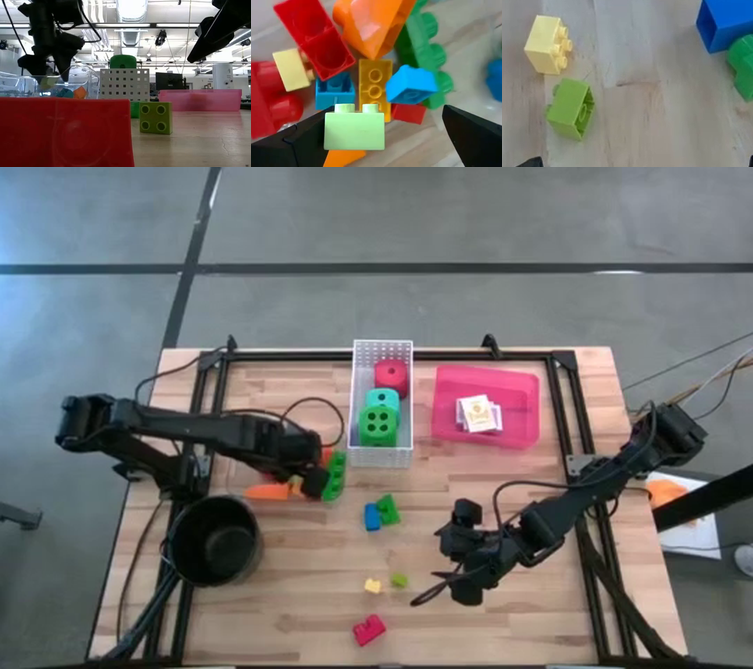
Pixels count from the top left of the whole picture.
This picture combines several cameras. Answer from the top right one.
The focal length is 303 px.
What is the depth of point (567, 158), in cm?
21.6
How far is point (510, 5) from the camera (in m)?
0.269
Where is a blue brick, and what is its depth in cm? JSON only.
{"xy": [738, 16], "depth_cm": 21.7}
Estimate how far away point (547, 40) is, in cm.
21.6
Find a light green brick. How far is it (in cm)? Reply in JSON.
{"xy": [572, 106], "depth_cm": 19.6}
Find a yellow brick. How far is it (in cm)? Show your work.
Position in the image: (548, 44)
Opposite edges: (541, 73), (557, 16)
Size in pixels = sqrt((557 - 541)**2 + (73 - 16)**2) = 59 px
Real size ~ 4.5 cm
Depth = focal length * real size / size in pixels = 303 * 4.5 / 59 = 23.1 cm
